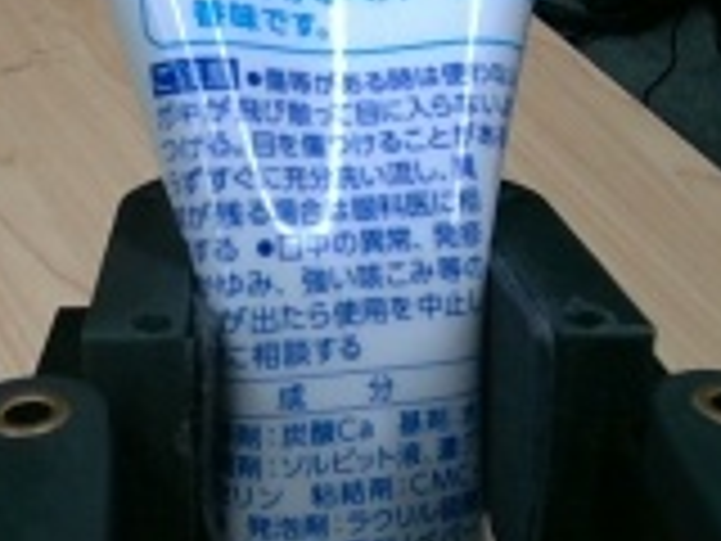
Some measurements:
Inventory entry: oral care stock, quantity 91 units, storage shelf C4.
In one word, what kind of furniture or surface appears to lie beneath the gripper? Table
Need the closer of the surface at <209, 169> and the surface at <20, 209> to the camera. Pretty sure it's the surface at <209, 169>.
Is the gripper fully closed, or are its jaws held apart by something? Held apart by an object
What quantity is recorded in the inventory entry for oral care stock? 91 units
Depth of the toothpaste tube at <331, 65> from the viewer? Maybe 8.0 centimetres.
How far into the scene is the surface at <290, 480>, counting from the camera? The depth is 8.4 centimetres.
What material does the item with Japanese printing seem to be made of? Flexible plastic
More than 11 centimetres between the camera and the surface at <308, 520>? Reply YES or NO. NO
